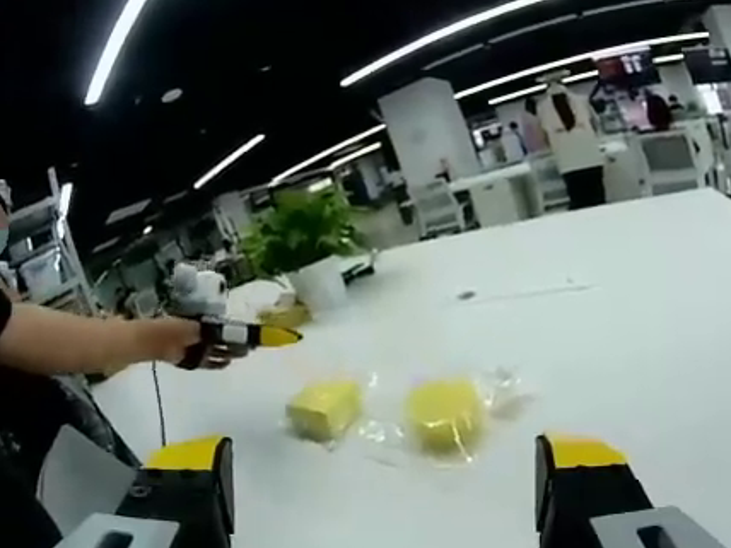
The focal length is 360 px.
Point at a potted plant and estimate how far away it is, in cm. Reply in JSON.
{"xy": [298, 238], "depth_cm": 88.7}
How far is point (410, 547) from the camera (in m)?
0.231
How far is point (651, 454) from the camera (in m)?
0.210
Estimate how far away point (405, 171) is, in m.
5.445
